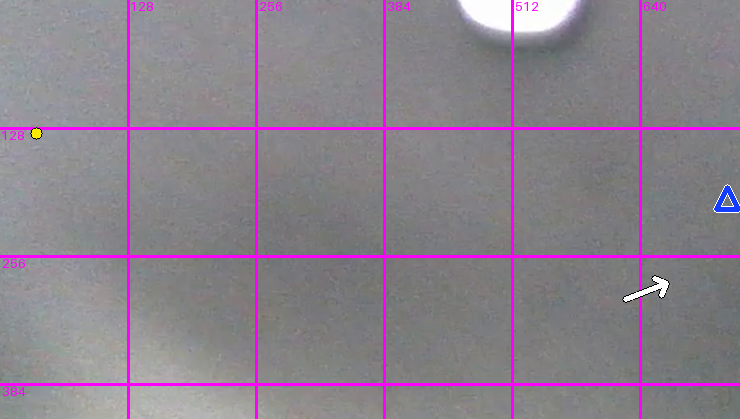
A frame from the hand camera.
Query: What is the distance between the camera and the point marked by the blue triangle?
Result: ~11in
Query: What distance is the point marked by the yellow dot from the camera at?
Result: ~17in
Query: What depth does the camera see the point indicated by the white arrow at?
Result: ~11in
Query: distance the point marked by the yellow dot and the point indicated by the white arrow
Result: ~14in
